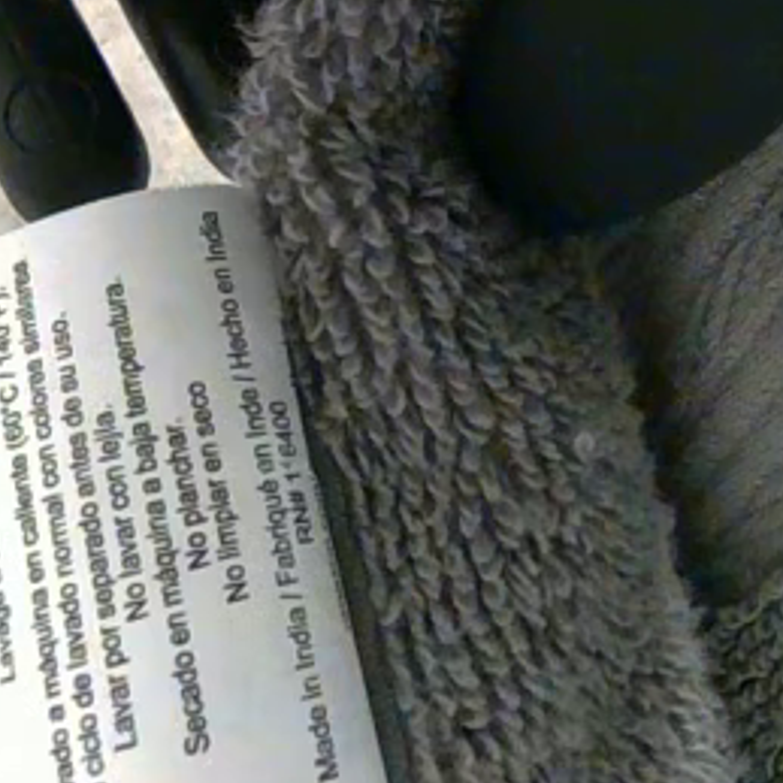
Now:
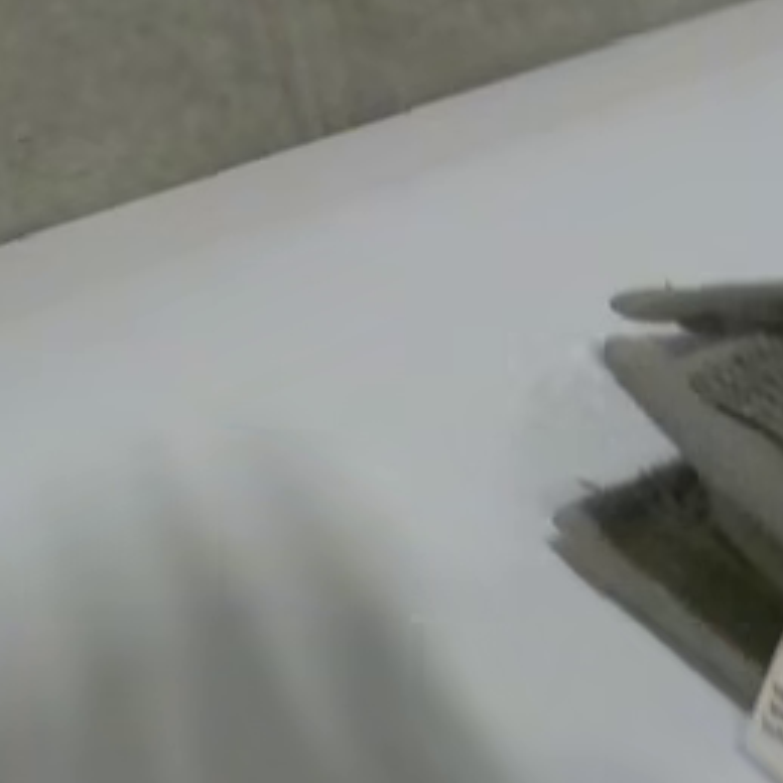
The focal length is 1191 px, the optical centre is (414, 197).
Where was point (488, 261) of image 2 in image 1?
out of view
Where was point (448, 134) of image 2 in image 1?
out of view
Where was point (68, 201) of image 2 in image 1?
out of view
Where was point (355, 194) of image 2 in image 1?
out of view
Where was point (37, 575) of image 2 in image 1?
out of view
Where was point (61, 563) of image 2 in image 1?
out of view
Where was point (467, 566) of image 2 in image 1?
out of view
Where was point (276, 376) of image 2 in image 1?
out of view
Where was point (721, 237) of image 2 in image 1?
out of view
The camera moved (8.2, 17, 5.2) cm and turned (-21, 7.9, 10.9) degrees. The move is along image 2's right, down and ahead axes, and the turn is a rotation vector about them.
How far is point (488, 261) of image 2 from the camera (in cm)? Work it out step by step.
In image 1: out of view, so can't triangulate
Estimated depth ~ 43.1 cm
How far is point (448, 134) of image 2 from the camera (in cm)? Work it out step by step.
In image 1: out of view, so can't triangulate
Estimated depth ~ 63.3 cm
